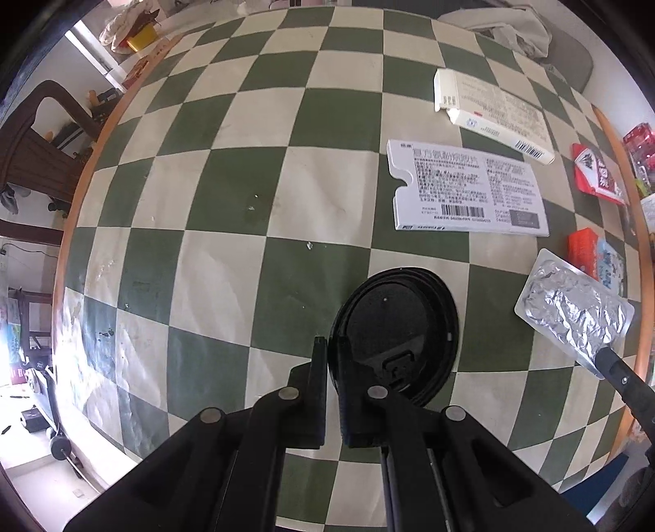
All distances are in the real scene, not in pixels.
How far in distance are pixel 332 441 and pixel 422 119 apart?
31.3cm

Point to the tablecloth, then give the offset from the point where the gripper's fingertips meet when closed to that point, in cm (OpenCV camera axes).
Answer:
(229, 212), offset (-8.7, -9.2, 7.1)

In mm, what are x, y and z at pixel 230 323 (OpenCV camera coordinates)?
(-80, 36, 190)

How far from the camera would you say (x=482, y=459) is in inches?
1.80

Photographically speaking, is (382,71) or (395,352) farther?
(382,71)

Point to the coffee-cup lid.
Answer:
(395, 327)

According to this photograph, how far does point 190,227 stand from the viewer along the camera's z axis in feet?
0.663

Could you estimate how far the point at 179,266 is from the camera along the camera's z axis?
0.653ft

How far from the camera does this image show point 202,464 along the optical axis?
0.042 m

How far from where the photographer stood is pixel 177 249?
201 millimetres

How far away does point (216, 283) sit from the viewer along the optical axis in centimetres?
19.7

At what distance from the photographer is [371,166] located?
0.202m

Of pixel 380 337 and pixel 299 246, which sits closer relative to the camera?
pixel 380 337

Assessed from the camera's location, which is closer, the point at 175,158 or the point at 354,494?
the point at 354,494

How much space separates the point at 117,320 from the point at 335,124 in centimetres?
30.0

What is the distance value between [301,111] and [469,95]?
0.193m

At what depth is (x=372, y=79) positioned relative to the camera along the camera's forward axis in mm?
222

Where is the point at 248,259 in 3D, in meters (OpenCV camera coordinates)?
(-0.066, -0.015, 0.196)

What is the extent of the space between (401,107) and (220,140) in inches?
7.61
